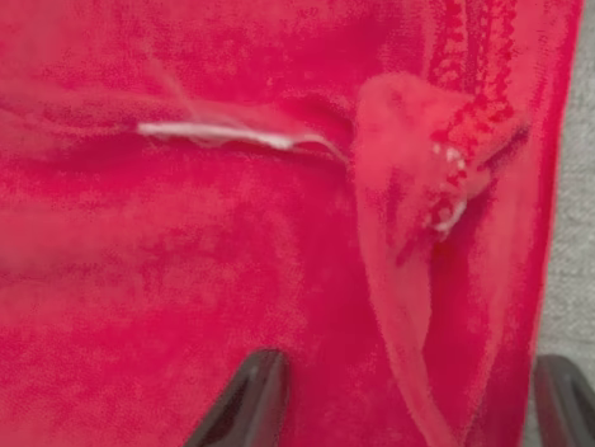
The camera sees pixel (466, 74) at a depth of 0.111 m.
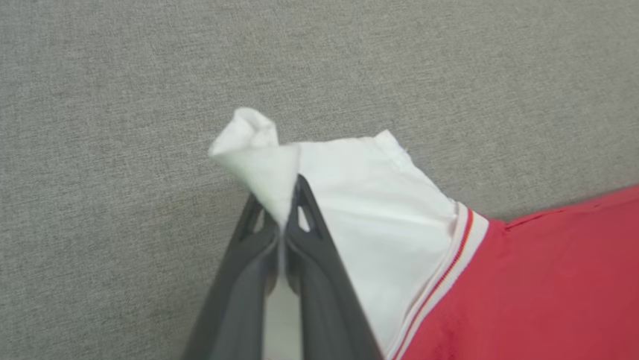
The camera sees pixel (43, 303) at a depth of 0.147 m.
